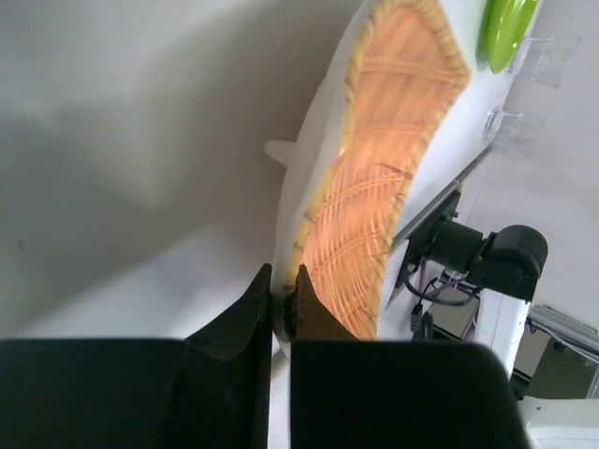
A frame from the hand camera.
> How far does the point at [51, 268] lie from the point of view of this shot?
11.0 cm
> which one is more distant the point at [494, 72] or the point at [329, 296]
the point at [494, 72]
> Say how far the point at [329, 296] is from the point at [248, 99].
11.3 cm
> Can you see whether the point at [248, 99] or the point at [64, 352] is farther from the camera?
the point at [248, 99]
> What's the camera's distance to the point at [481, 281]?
46.0 cm
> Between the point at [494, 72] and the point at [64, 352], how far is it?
47.3 cm
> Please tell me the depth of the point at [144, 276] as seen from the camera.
14.1 cm
